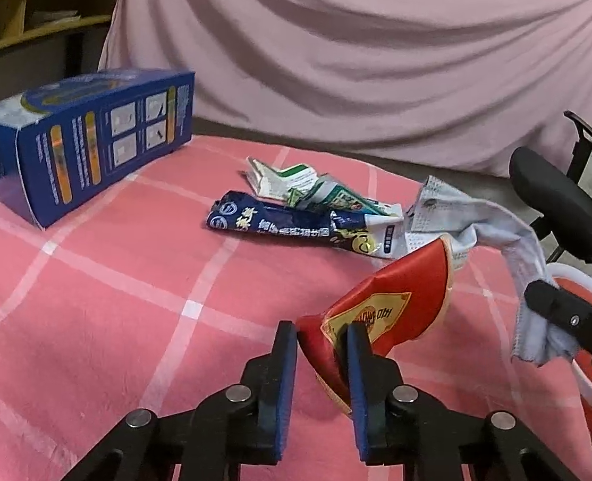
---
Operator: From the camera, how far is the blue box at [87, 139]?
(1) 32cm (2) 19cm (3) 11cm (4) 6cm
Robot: 2
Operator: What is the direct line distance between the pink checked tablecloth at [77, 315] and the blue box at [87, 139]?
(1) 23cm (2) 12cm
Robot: 2
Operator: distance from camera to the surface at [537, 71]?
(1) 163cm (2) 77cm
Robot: 2
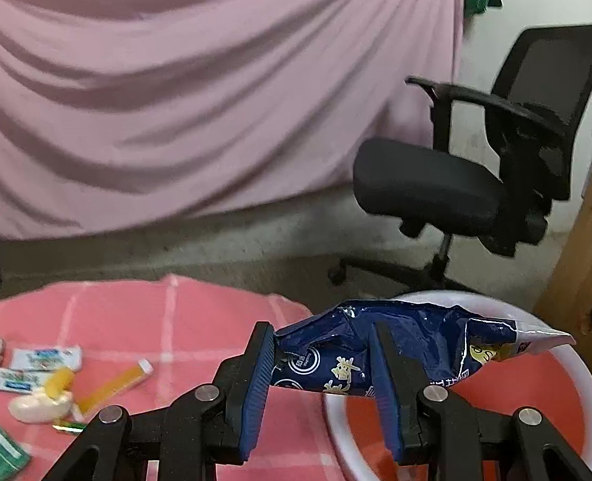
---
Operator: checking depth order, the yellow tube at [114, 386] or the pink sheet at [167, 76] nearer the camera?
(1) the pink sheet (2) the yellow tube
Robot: 2
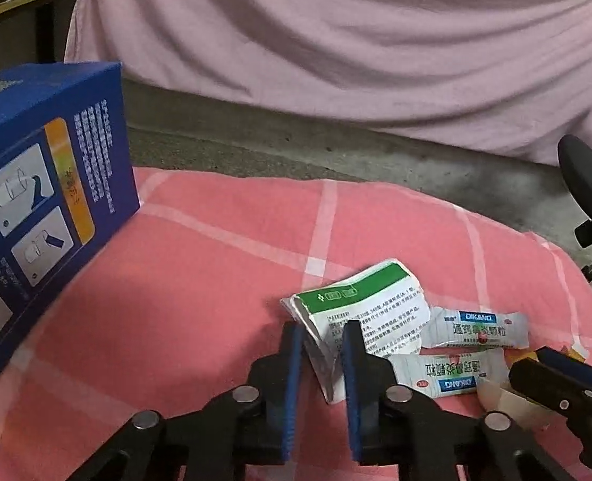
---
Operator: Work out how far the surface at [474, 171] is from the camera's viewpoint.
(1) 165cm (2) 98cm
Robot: 2
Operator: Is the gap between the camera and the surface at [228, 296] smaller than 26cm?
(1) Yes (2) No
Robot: 1
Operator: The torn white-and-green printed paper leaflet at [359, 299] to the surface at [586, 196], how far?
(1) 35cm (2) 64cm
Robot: 2
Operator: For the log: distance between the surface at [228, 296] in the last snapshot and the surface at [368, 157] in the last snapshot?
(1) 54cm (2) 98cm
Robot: 2
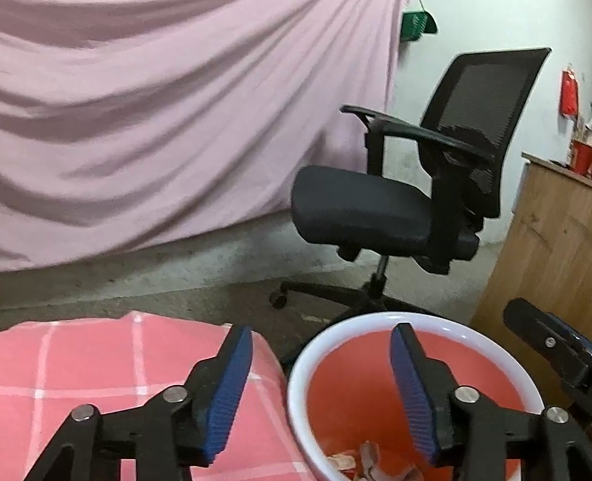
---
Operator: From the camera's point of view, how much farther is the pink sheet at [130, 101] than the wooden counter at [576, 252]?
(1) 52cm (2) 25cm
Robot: 2
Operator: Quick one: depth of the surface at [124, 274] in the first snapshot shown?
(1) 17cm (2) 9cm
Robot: 1
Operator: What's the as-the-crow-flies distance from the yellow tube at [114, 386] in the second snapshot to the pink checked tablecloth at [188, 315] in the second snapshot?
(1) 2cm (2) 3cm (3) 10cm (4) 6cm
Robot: 3
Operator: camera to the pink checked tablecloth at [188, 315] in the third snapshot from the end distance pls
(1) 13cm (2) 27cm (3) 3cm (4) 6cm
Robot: 2
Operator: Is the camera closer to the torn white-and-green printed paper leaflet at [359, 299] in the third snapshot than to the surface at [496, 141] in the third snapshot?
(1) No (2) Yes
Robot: 2
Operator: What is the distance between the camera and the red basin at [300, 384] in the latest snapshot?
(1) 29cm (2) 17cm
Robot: 1
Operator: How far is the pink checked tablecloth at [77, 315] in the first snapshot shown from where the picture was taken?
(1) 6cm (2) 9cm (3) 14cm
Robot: 3
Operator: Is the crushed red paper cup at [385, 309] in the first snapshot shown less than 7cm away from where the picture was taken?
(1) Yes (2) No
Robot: 2
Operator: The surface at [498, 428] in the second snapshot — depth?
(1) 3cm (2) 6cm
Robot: 2
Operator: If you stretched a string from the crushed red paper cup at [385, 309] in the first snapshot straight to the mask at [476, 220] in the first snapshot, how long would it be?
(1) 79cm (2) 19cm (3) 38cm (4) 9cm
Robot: 4
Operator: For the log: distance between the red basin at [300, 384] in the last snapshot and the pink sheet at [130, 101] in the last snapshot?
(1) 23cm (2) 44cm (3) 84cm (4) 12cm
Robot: 3
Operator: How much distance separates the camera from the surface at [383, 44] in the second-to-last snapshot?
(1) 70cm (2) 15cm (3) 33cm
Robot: 1
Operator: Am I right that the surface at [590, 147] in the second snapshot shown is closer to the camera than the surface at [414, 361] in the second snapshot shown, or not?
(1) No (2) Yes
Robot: 1
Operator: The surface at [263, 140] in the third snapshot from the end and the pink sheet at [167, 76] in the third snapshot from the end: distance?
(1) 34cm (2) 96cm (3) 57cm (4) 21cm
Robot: 1
